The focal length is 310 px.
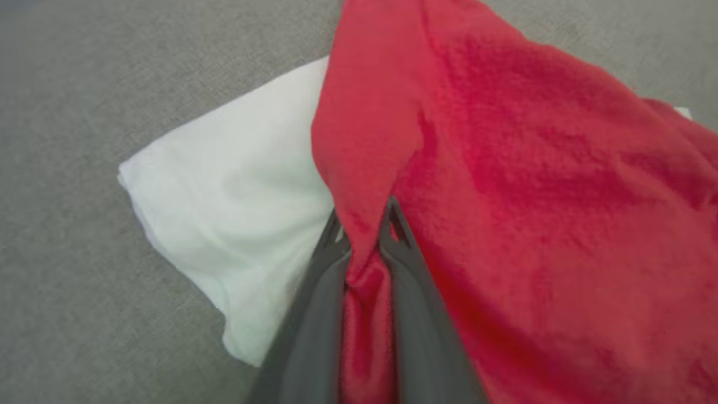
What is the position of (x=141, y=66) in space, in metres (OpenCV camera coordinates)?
(-0.109, -0.068, 0.143)

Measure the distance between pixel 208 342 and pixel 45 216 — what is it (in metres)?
0.086

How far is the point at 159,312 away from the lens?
0.370 ft

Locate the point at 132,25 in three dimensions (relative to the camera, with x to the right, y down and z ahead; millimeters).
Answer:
(-122, -95, 151)

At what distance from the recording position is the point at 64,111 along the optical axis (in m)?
0.132

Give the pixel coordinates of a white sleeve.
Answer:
[231,200]

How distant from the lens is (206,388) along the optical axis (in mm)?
109

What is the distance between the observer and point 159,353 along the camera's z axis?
109 mm

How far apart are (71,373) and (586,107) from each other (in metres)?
0.233

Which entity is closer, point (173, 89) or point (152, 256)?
point (152, 256)

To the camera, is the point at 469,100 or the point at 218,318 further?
the point at 469,100

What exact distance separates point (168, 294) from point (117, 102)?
0.310ft

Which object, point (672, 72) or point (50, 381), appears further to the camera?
point (672, 72)

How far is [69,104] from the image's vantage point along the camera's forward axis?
13.3 centimetres

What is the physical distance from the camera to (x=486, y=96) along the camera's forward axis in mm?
138

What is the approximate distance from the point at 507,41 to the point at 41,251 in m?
0.220

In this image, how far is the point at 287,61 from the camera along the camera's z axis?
0.469ft

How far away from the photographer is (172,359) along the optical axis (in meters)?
0.109

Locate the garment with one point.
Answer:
[517,187]
